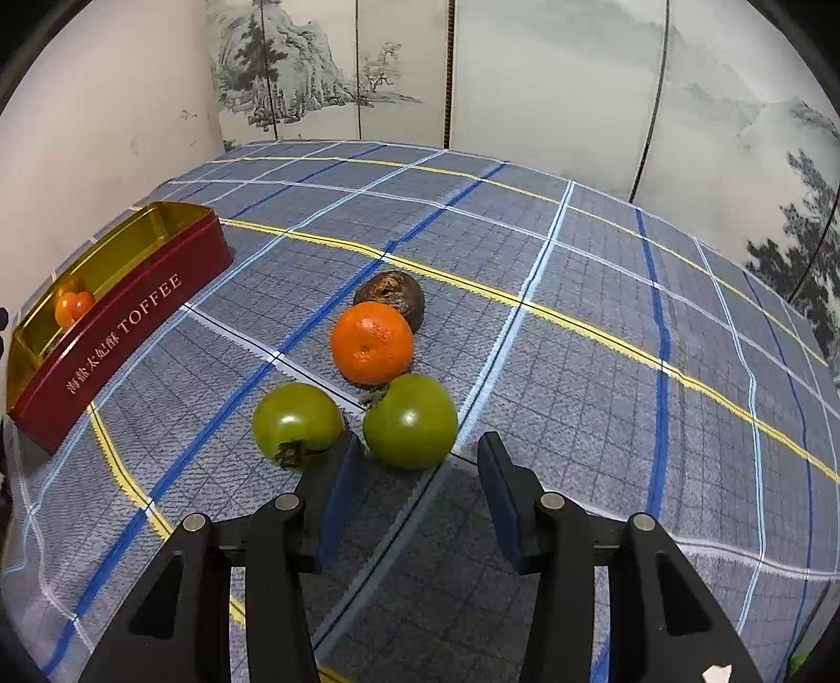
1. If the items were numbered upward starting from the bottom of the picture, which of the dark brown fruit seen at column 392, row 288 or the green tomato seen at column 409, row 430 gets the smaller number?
the green tomato
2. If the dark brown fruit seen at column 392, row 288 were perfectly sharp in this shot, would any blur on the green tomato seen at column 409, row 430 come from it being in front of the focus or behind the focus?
in front of the focus
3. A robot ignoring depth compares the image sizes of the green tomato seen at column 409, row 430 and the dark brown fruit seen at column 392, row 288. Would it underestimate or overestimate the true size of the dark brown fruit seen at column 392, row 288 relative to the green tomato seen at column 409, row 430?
underestimate
